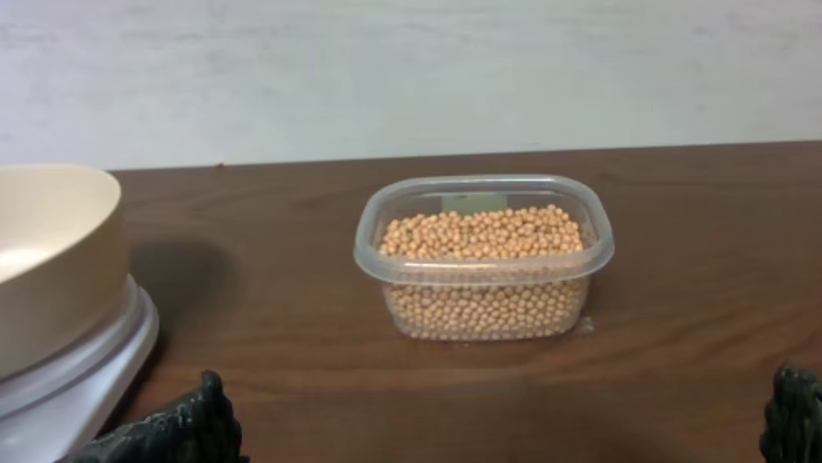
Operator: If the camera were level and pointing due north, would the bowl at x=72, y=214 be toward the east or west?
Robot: West
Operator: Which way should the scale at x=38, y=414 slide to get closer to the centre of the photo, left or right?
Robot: Right
